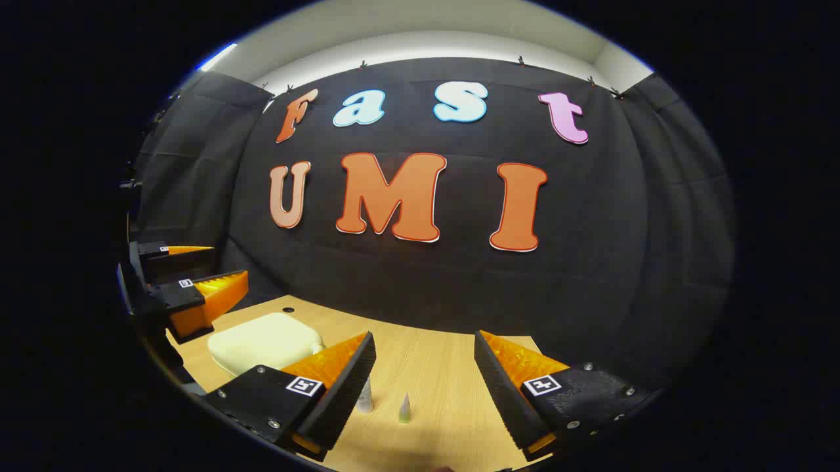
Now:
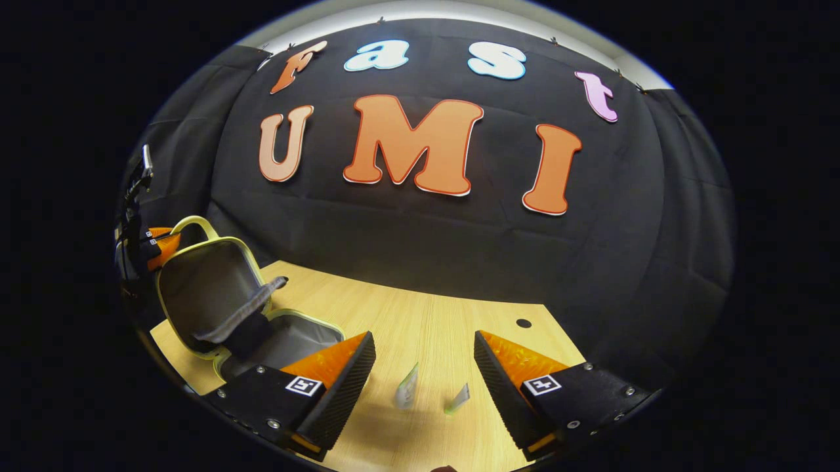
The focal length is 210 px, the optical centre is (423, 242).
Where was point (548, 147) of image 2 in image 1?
[511, 186]
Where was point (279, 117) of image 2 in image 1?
[284, 169]
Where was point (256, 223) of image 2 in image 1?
[269, 262]
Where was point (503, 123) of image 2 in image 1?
[466, 169]
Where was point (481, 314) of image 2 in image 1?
[461, 347]
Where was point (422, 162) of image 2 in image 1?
[397, 214]
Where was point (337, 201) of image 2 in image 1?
[333, 247]
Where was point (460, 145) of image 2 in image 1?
[427, 196]
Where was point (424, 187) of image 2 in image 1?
[400, 236]
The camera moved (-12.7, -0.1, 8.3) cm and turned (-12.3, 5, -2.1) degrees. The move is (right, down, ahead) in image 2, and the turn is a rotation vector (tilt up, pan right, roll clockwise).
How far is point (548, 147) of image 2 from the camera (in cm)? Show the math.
In image 1: (511, 186)
Lens distortion: too large to triangulate
Depth ≈ 47.0 cm
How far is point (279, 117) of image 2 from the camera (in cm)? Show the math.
In image 1: (284, 169)
Lens distortion: too large to triangulate
Depth ≈ 50.1 cm
